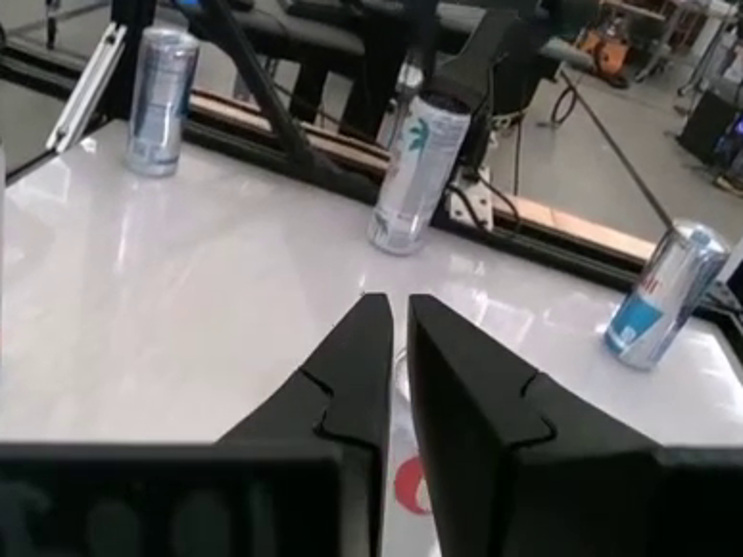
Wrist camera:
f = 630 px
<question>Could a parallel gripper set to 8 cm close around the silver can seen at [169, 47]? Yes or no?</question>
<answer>yes</answer>
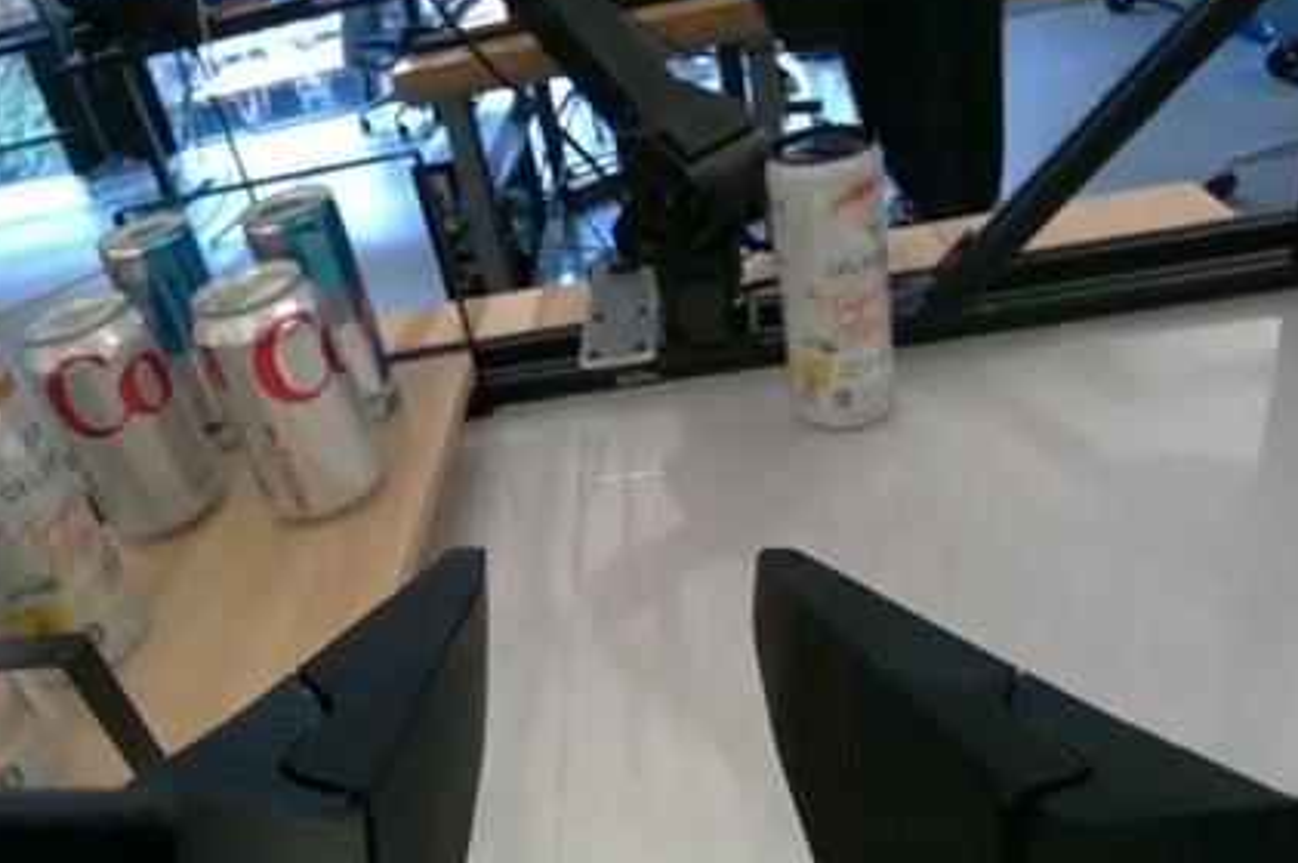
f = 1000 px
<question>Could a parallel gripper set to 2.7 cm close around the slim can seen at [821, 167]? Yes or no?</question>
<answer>no</answer>
